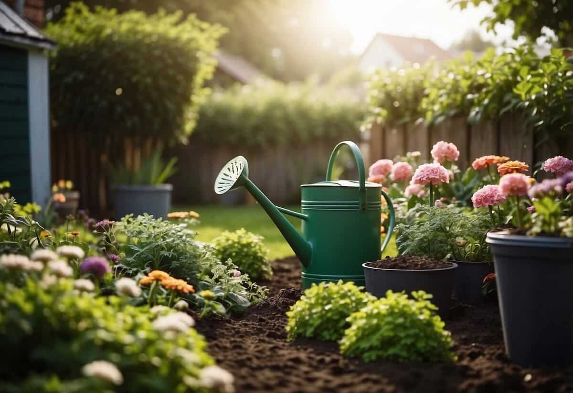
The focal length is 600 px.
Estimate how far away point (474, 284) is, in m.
3.117
